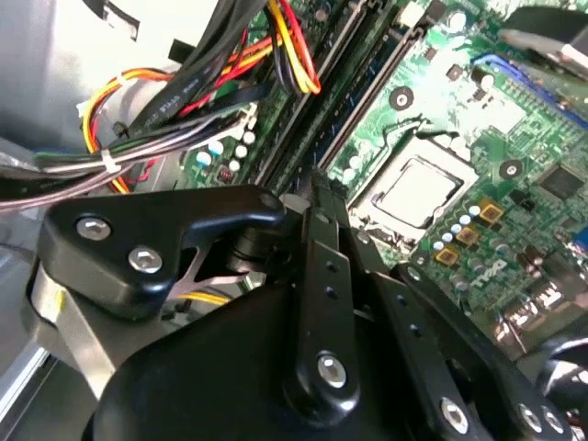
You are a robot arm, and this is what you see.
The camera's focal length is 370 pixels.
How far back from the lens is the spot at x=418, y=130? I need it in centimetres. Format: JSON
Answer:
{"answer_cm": 18.2}
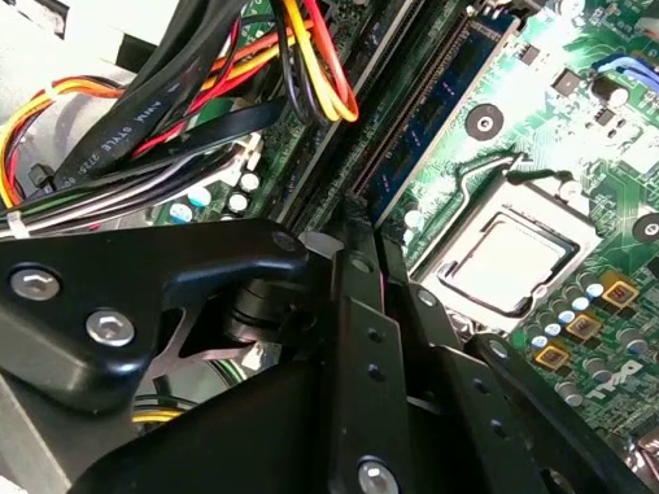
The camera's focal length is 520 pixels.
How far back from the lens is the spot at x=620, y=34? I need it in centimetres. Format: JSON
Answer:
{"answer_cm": 14.9}
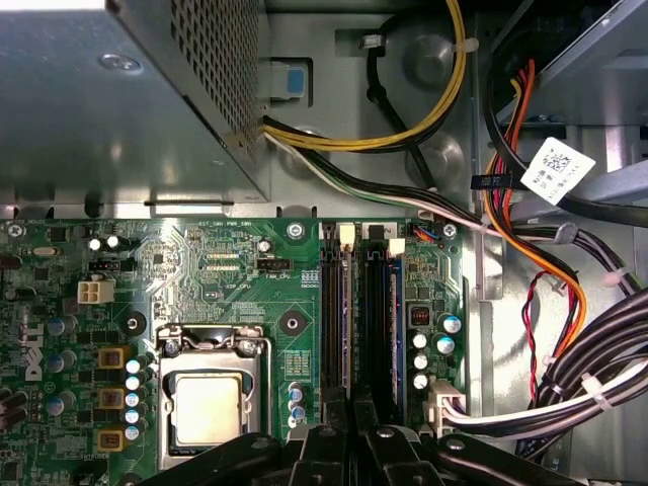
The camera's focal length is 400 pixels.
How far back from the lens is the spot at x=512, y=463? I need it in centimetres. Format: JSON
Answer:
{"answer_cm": 8.9}
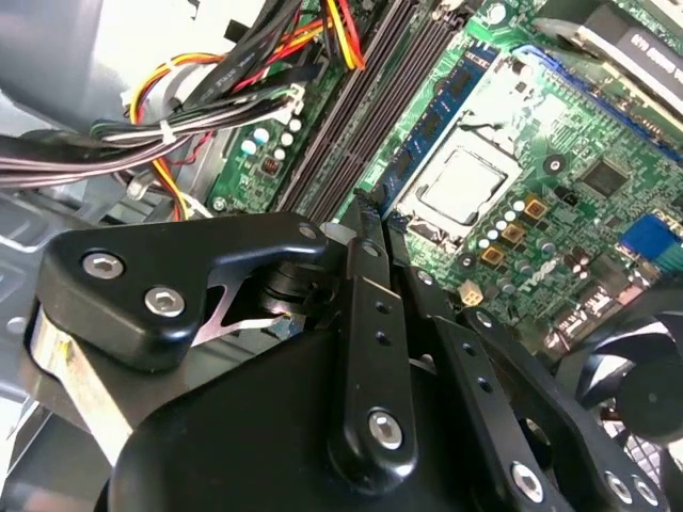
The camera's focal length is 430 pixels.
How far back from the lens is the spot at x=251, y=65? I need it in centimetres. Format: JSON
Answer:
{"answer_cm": 15.2}
